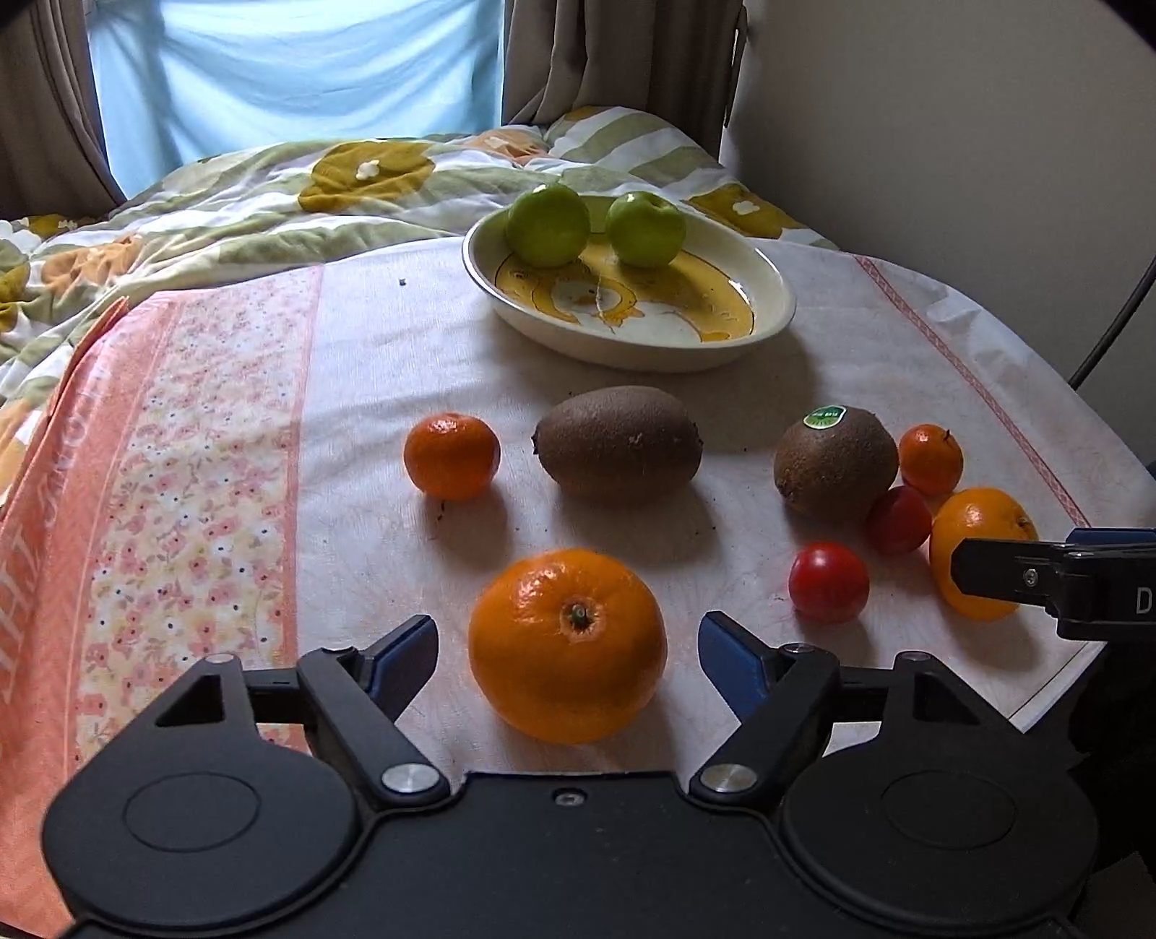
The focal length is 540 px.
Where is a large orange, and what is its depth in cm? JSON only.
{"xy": [568, 640], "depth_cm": 13.8}
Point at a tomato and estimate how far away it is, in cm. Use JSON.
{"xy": [829, 585], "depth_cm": 18.3}
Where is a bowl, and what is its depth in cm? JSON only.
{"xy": [644, 321], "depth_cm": 30.0}
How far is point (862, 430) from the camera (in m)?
0.209
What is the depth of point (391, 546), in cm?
20.0
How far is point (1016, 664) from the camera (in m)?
0.185
